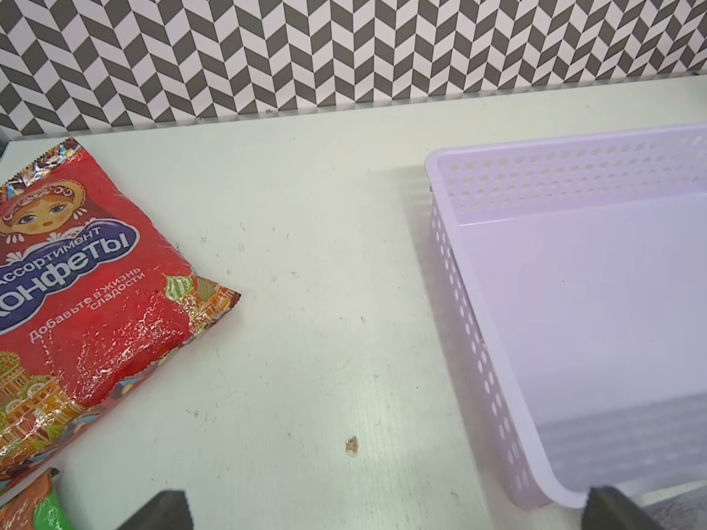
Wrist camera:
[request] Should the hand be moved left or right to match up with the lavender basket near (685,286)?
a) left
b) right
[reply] b) right
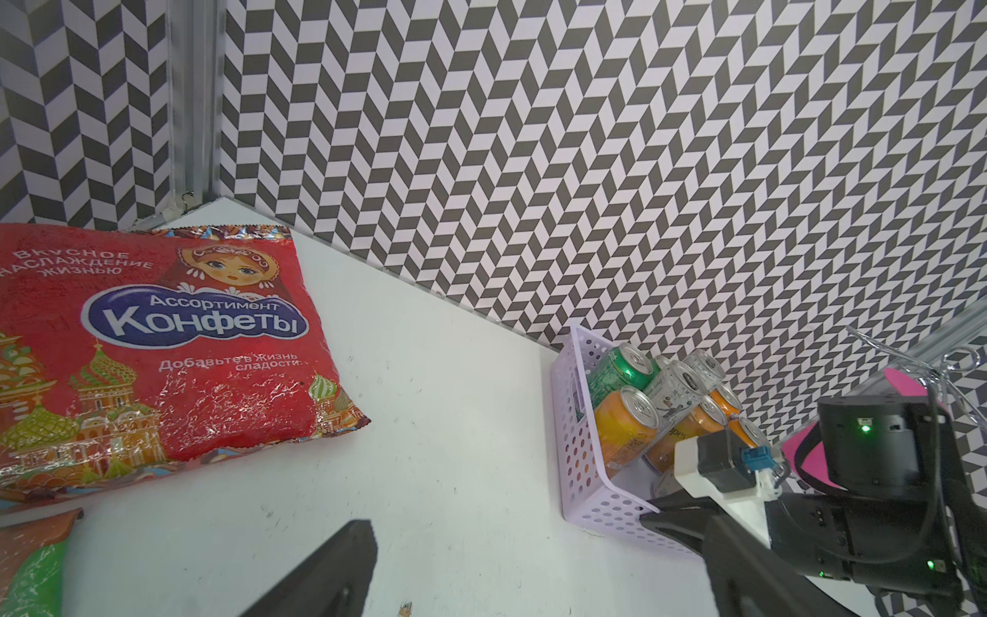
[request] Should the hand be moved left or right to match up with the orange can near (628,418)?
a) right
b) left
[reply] a) right
